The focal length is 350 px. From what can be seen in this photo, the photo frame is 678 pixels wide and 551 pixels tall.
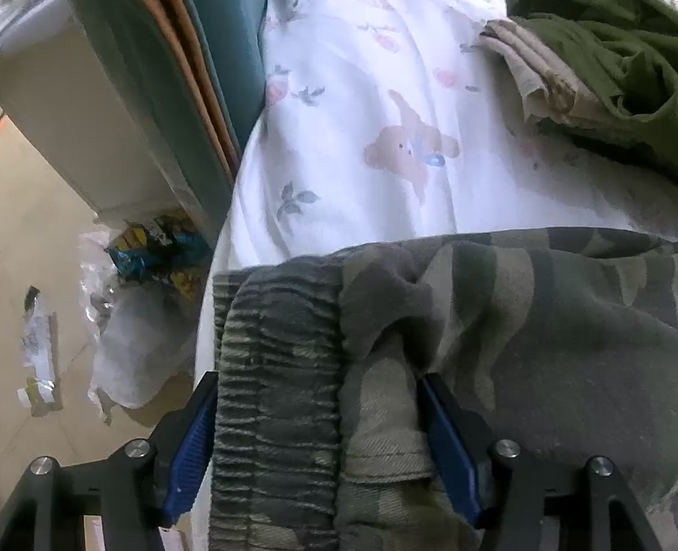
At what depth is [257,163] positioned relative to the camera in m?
0.17

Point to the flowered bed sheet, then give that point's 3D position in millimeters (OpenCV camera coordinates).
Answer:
[375,95], at (21, -101, 178)

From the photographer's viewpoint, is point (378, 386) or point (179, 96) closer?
point (378, 386)

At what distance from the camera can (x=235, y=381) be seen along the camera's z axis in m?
0.10

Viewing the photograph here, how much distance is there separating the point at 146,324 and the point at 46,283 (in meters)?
0.47

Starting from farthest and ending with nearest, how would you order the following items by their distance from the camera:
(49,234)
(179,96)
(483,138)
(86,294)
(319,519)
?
(49,234) → (86,294) → (483,138) → (179,96) → (319,519)

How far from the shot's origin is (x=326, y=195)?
15.9 centimetres

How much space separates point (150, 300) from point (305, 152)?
0.48m

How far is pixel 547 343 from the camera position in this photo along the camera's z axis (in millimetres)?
109

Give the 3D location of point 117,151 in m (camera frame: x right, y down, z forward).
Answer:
(-0.327, -0.190, 0.426)

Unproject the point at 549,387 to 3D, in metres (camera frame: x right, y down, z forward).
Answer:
(0.076, 0.039, 0.104)

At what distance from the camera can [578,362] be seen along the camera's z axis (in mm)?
107

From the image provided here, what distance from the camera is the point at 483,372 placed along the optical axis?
11.0 centimetres

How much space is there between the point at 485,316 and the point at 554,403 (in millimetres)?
42

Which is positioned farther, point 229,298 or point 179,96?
point 179,96

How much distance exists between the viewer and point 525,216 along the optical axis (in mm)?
168

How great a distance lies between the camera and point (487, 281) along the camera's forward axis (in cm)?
11.2

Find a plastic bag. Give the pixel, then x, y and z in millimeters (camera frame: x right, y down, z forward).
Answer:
(135, 346), at (-338, 116, 507)

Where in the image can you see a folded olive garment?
(631, 78)

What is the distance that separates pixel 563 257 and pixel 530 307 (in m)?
0.03
